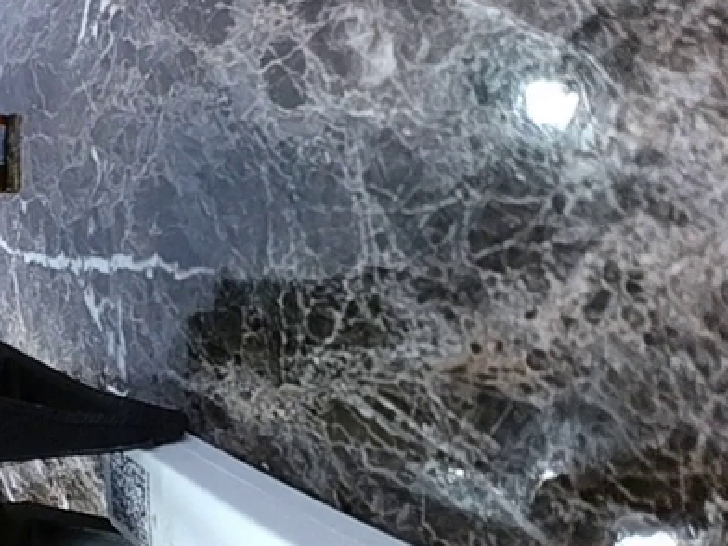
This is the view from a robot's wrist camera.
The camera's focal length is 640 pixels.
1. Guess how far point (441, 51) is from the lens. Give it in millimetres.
About 110 mm from the camera.
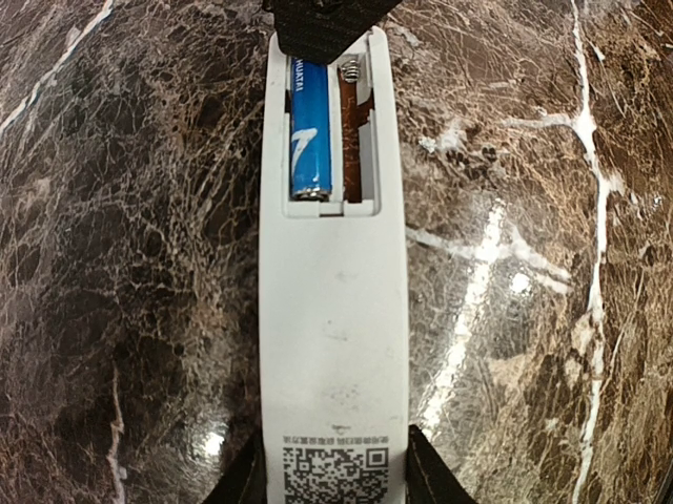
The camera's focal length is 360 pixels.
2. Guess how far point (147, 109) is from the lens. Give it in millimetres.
About 109 mm from the camera.
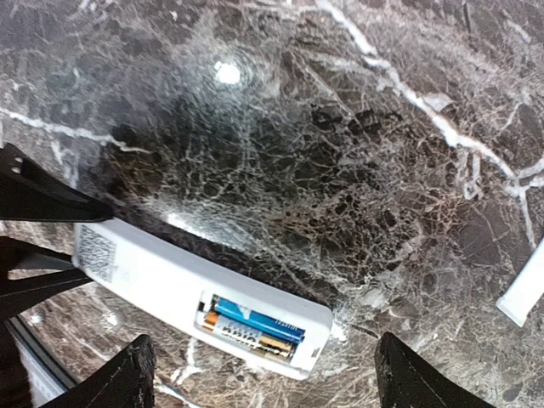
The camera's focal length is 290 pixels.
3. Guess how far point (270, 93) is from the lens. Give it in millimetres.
About 126 mm from the camera.
